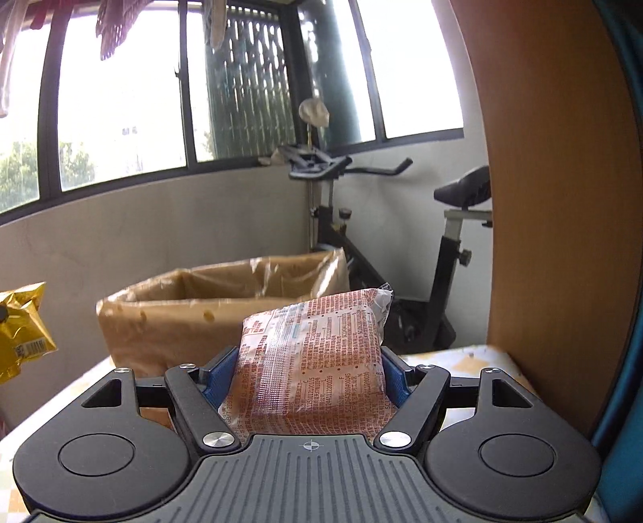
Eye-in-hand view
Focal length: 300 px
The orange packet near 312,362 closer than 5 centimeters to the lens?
No.
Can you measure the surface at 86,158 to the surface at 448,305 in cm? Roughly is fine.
185 centimeters.
